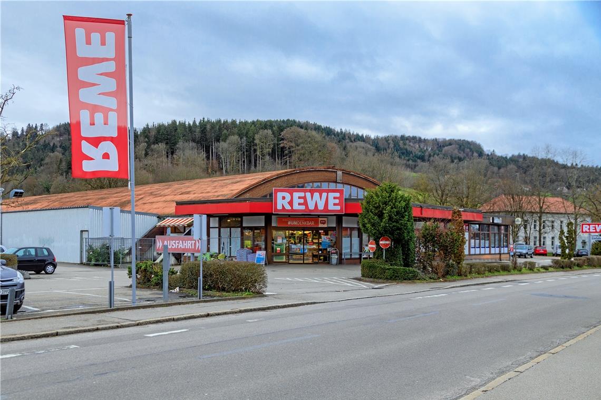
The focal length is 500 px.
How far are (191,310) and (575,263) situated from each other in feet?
136

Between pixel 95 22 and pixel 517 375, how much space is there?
13.1m

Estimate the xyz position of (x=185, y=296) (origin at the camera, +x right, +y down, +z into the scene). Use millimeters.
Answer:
(-3873, 3235, 16859)

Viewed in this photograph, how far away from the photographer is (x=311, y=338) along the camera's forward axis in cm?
1023

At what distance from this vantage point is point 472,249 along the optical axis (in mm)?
51094

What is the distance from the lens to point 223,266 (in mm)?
18031

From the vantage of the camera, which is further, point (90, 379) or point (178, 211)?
point (178, 211)

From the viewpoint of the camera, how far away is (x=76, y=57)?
44.0 ft

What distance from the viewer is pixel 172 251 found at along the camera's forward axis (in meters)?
16.9

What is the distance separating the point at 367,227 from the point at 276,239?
12.8 meters

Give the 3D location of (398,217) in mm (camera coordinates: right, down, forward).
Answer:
(5163, 927, 26328)

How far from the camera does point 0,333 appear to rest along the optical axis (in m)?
10.3

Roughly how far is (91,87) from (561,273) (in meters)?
37.1

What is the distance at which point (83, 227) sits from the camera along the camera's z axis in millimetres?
38906

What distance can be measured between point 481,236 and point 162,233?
32.2m

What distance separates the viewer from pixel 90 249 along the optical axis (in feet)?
124

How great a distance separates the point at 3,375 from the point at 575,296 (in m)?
20.2

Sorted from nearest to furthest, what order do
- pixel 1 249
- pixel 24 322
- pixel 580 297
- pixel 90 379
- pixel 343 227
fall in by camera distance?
pixel 90 379, pixel 24 322, pixel 580 297, pixel 1 249, pixel 343 227

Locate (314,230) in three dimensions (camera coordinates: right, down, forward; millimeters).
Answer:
(1084, 2352, 38906)

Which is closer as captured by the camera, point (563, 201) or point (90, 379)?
point (90, 379)

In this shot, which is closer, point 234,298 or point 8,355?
point 8,355

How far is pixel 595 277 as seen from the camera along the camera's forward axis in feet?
110

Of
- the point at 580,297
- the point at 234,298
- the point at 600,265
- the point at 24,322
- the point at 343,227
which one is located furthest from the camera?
the point at 600,265
